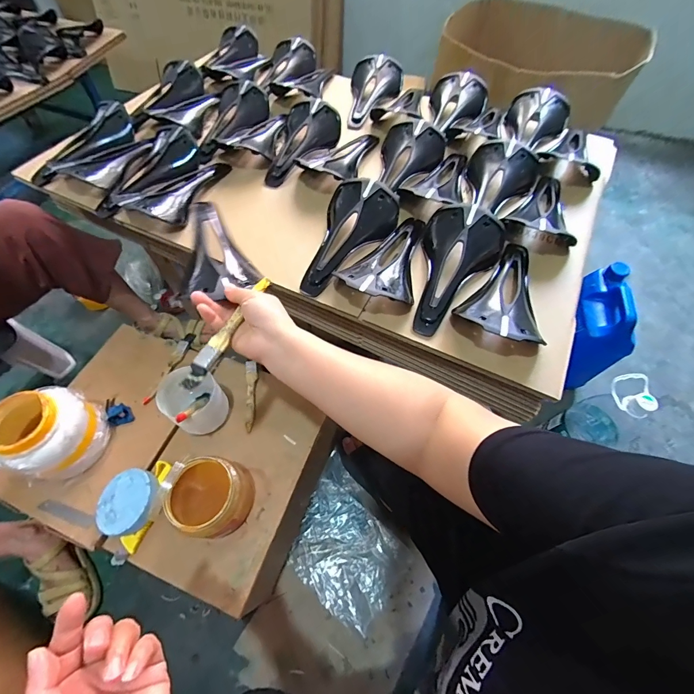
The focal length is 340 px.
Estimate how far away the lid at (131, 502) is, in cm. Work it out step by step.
Opposite edges: (128, 469), (128, 535)
True span parallel to the image plane: about 10.7 cm
Apparent span = 535 - 469 = 66 px
Depth = focal length * true span / apparent span = 340 * 10.7 / 66 = 55.1 cm
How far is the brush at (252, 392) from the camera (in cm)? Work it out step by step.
Opposite edges: (250, 360), (250, 432)
True span parallel to the image plane: about 13.9 cm
Apparent span = 432 - 360 = 72 px
Depth = focal length * true span / apparent span = 340 * 13.9 / 72 = 65.6 cm
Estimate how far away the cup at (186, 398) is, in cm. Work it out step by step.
Opposite edges: (165, 377), (224, 423)
True span parallel to the image plane: about 13.3 cm
Apparent span = sqrt((224 - 165)^2 + (423 - 377)^2) = 75 px
Depth = focal length * true span / apparent span = 340 * 13.3 / 75 = 60.3 cm
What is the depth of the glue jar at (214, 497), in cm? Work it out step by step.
Opposite edges: (164, 498), (254, 498)
True span parallel to the image plane: about 14.0 cm
Apparent span = 254 - 164 = 90 px
Depth = focal length * true span / apparent span = 340 * 14.0 / 90 = 52.9 cm
